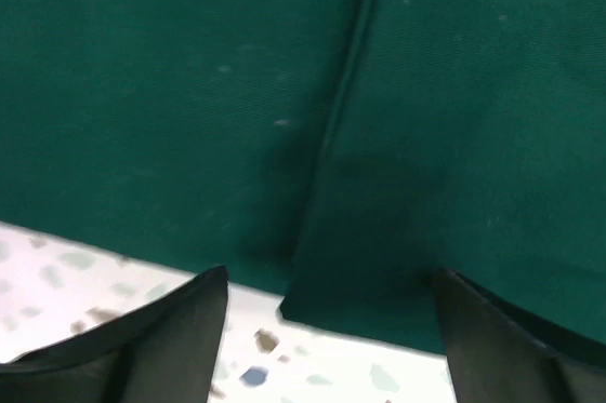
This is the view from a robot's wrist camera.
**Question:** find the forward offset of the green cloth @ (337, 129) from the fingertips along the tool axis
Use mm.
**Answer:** About 29 millimetres.

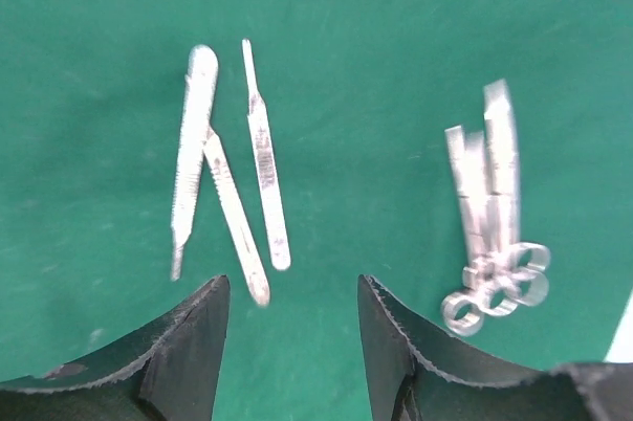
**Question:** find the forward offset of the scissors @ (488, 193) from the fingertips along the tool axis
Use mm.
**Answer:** About 93 millimetres.

